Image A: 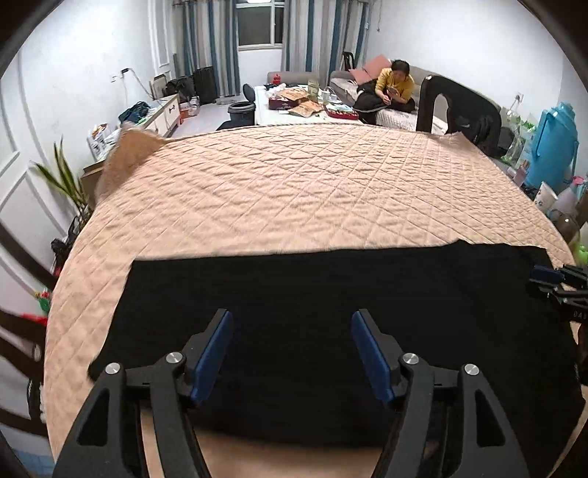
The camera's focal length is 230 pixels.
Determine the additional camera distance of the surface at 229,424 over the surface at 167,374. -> 5.3 cm, approximately.
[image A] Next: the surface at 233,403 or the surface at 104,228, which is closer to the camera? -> It looks like the surface at 233,403 is nearer.
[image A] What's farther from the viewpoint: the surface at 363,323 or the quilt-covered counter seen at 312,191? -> My answer is the quilt-covered counter seen at 312,191.
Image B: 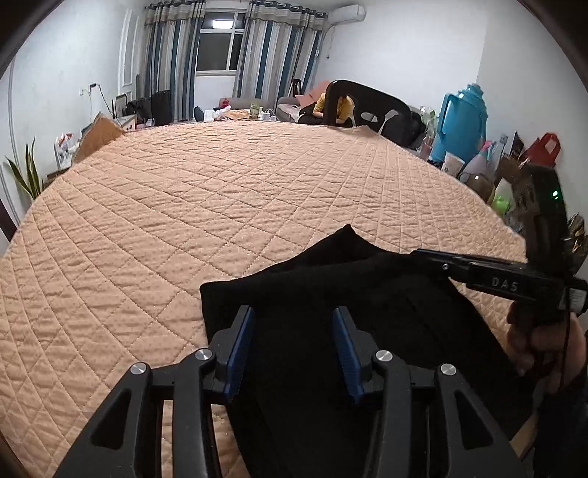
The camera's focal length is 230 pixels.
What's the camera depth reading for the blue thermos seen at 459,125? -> About 50.2 cm.
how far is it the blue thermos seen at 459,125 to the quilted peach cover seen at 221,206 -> 78.8 cm or so.
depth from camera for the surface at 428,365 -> Roughly 10.7 cm.
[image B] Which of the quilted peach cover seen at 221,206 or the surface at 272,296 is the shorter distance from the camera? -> That's the surface at 272,296.
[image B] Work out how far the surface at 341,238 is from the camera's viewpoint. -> It's about 18.4 cm away.
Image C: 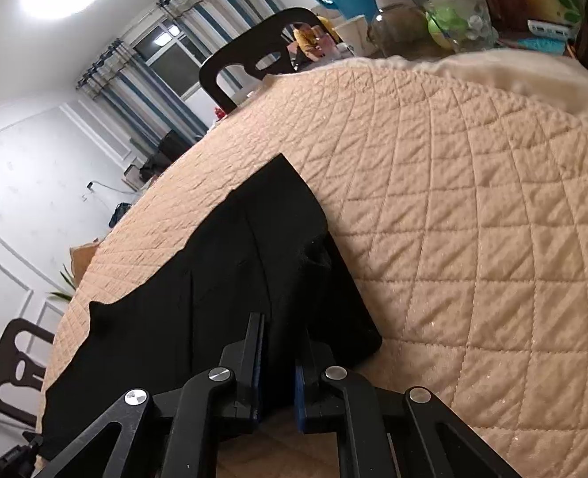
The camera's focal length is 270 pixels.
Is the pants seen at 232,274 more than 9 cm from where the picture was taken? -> Yes.
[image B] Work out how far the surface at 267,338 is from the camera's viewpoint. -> Its depth is about 11.8 cm.
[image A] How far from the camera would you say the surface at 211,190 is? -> Around 25.5 cm.
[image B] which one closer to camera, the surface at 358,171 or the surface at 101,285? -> The surface at 101,285, by the look of it.
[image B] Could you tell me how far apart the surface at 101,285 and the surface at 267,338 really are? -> Somewhere around 14.2 cm.
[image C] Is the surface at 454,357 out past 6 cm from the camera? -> Yes.
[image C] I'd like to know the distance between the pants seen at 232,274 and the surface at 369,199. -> Looks like 10.4 cm.
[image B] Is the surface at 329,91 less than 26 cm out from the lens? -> No.
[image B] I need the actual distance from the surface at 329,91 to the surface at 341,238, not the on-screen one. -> It's about 64.0 cm.
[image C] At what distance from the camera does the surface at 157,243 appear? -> Depth: 36.4 cm.
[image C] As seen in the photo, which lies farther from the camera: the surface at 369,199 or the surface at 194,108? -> Probably the surface at 194,108.
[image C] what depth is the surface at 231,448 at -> Close to 11.0 cm.
